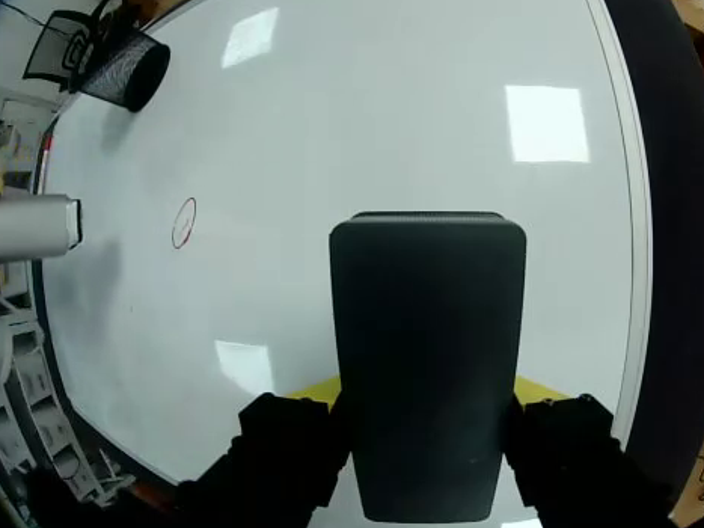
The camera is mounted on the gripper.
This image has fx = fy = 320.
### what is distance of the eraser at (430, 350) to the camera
Somewhere near 3.1 inches.

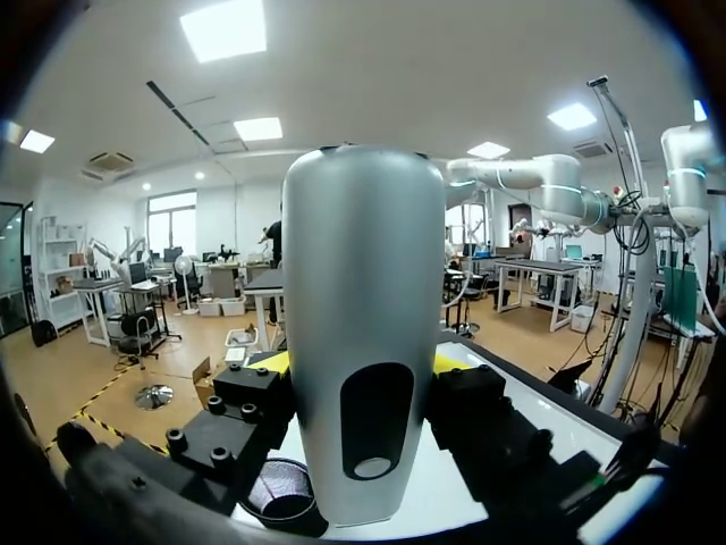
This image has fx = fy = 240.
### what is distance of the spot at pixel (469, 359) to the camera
Somewhere near 22.5 inches.

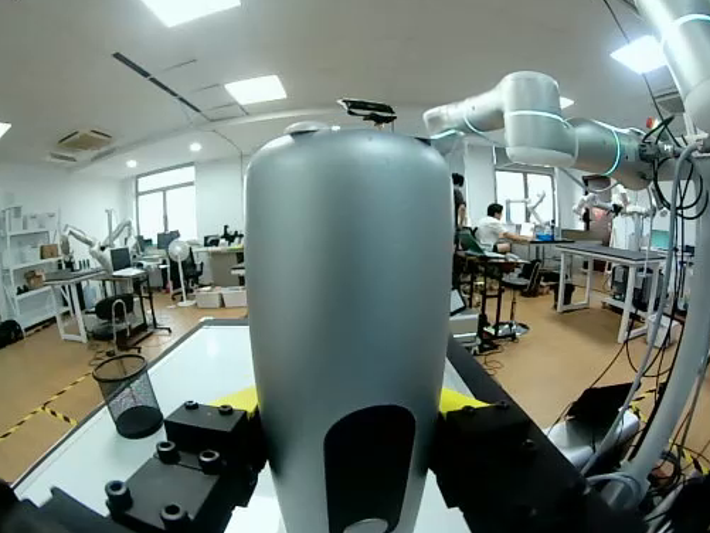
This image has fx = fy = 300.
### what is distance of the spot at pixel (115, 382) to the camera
Somewhere near 10.6 inches.

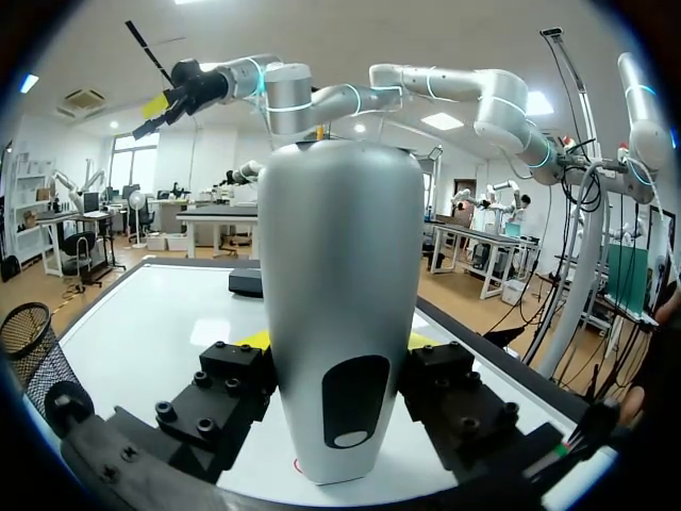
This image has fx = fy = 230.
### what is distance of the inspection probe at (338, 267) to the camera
Somewhere near 2.5 inches.

